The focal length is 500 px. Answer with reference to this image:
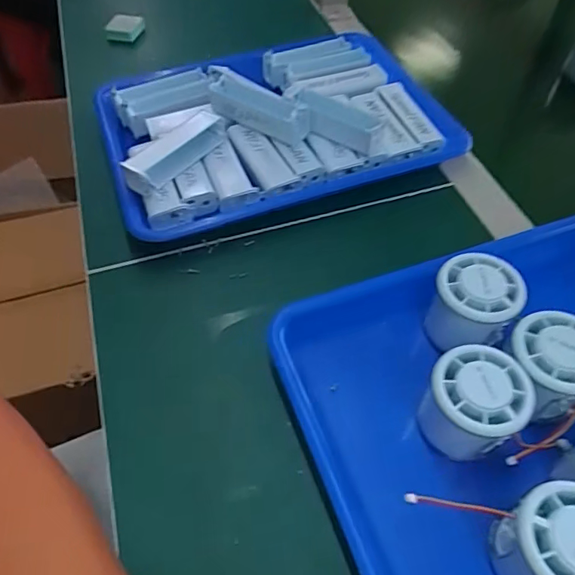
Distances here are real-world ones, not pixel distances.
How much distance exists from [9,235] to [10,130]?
1.258 feet

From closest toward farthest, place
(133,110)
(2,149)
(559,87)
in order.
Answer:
1. (133,110)
2. (559,87)
3. (2,149)

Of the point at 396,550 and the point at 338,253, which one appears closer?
the point at 396,550

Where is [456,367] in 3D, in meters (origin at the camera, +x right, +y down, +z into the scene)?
(0.103, 0.049, 0.305)

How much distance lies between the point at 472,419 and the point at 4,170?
1.265 meters

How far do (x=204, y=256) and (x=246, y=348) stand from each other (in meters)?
0.100

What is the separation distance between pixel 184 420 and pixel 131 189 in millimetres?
210

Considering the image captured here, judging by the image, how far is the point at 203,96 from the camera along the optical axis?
1.717ft

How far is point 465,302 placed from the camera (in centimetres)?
33.7

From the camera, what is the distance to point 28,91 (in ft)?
5.078

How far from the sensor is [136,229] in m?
0.432

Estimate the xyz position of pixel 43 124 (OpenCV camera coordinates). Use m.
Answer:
(-0.546, -0.366, 1.122)

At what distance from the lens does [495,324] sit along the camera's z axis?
33.4cm

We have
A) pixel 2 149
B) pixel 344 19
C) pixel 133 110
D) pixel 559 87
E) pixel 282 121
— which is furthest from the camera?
pixel 2 149

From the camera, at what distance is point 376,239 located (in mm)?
489

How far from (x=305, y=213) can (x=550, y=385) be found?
253mm

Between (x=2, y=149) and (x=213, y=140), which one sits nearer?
(x=213, y=140)

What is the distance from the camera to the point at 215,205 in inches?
17.89

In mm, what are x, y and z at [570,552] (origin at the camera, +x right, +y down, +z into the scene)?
(138, 129, 244)

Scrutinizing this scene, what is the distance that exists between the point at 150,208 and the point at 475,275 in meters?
0.273

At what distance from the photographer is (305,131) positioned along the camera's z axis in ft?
1.588

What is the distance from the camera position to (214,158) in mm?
484

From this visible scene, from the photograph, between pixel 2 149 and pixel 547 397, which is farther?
pixel 2 149
